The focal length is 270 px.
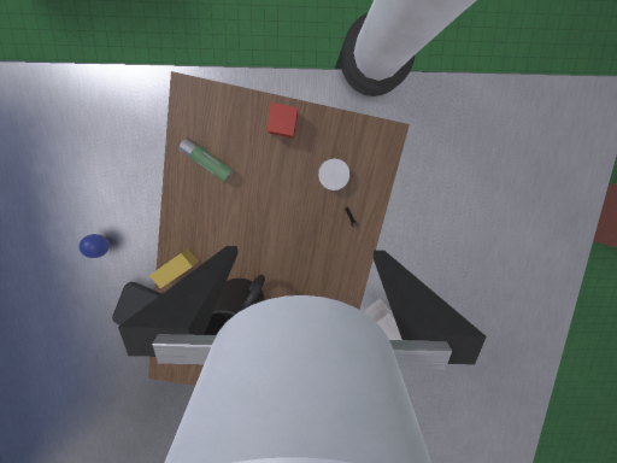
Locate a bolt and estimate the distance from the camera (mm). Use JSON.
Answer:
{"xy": [351, 217], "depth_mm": 390}

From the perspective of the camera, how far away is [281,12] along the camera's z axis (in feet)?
3.446

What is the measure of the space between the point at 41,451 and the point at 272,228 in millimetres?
589

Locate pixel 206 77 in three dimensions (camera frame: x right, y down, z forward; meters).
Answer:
(-0.131, -0.198, 0.350)

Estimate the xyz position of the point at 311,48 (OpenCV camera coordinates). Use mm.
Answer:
(12, -727, 1082)

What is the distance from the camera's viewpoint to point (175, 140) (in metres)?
0.366

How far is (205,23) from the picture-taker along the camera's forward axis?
1053 millimetres

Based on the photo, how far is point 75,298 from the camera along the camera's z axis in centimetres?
41.8

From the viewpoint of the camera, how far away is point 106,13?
40.84 inches

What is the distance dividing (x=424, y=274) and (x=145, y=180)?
433 millimetres

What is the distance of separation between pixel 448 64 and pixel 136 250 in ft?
4.256

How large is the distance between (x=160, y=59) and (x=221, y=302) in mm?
1166

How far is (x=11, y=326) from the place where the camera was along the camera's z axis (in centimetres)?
42.6

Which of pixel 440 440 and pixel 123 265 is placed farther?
pixel 440 440

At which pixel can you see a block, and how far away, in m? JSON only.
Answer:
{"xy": [282, 119], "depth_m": 0.333}

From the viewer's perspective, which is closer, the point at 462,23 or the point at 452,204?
the point at 452,204

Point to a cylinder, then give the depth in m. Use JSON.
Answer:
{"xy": [334, 174], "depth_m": 0.361}

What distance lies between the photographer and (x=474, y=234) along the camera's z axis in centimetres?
40.9

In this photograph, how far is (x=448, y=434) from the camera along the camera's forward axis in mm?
500

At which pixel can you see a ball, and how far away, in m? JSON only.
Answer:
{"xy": [94, 246], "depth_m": 0.368}

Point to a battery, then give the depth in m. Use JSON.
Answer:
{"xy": [205, 159], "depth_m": 0.353}

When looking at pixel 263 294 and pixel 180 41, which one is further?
pixel 180 41
